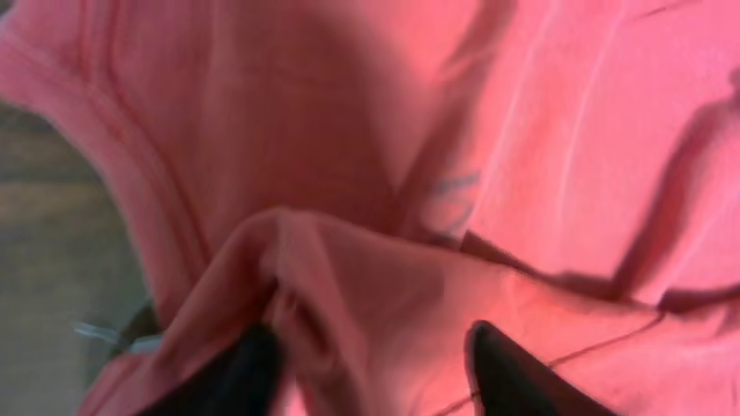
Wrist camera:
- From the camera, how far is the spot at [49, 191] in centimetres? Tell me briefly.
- About 11.5 cm.
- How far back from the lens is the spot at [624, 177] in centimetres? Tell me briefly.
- The spot at [624, 177] sits about 16.8 cm away.
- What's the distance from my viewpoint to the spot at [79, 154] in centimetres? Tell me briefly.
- Around 11.7 cm.
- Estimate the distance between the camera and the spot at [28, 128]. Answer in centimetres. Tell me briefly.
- Approximately 11.3 cm.
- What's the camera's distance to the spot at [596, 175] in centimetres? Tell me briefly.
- 16.4 cm, roughly.
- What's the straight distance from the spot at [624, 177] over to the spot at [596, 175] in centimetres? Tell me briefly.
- ~1.6 cm
